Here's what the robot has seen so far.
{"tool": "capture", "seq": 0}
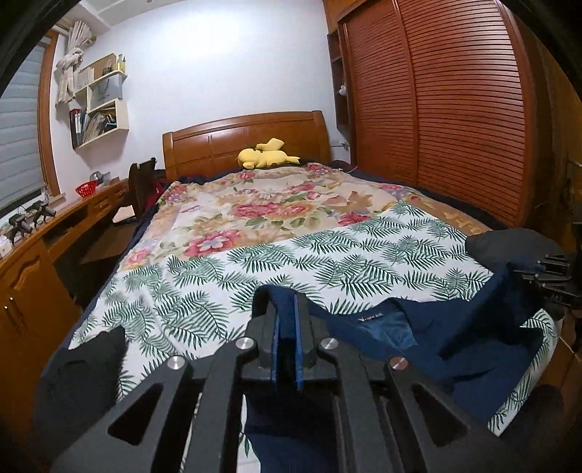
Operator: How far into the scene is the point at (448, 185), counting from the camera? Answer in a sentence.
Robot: In camera coordinates, the point at (448, 185) has a depth of 895 millimeters.
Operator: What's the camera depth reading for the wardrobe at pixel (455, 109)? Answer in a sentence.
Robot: Seen from the camera, the wardrobe at pixel (455, 109) lies at a depth of 690 millimeters.
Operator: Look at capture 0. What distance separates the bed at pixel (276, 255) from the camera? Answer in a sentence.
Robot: As far as I can tell, the bed at pixel (276, 255) is 660 millimeters from the camera.
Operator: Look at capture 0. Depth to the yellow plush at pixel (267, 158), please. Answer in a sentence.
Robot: Seen from the camera, the yellow plush at pixel (267, 158) lies at a depth of 1662 millimeters.
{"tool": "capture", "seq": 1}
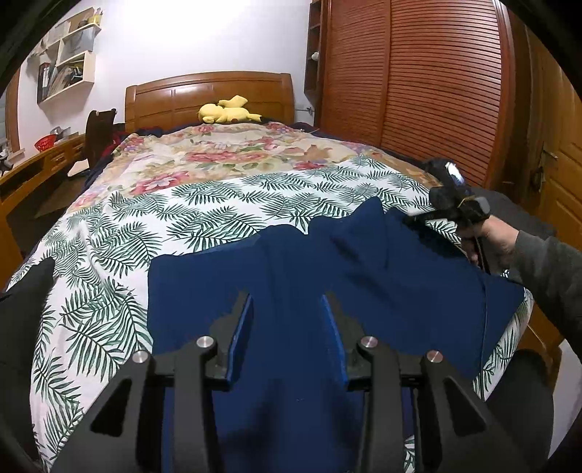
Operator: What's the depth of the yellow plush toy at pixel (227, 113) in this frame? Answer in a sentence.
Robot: The camera sees the yellow plush toy at pixel (227, 113) at a depth of 1443 millimeters.
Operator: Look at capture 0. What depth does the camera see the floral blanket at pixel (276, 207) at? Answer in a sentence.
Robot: The camera sees the floral blanket at pixel (276, 207) at a depth of 1057 millimeters.
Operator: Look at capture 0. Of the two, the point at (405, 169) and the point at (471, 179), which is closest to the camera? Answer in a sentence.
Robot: Looking at the point at (405, 169) and the point at (471, 179), what sits nearer the lens is the point at (471, 179).
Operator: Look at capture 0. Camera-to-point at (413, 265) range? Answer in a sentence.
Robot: Measured from the camera, the point at (413, 265) is 532 millimeters away.
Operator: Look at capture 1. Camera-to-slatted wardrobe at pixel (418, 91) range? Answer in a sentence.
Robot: The z-distance from the camera to the slatted wardrobe at pixel (418, 91) is 768 millimeters.
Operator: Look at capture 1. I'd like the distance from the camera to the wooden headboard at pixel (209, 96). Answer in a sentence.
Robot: The wooden headboard at pixel (209, 96) lies at roughly 1458 millimeters from the camera.
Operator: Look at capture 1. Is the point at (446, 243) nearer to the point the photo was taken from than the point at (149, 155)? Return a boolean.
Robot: true
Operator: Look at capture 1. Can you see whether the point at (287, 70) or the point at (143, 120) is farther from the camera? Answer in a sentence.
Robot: Between the point at (287, 70) and the point at (143, 120), the object deeper in the scene is the point at (287, 70).
